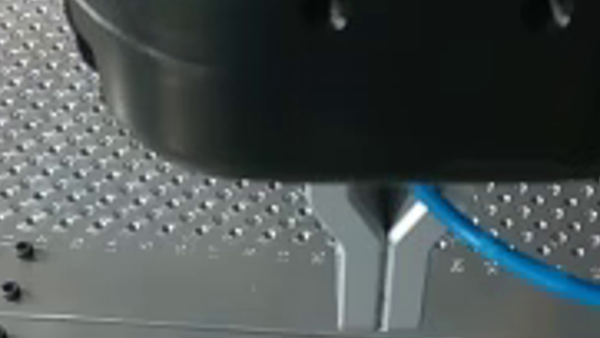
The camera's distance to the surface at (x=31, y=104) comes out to 66.6 centimeters.
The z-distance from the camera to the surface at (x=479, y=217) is 60.0 centimeters.
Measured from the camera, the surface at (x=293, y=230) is 59.0 centimeters away.
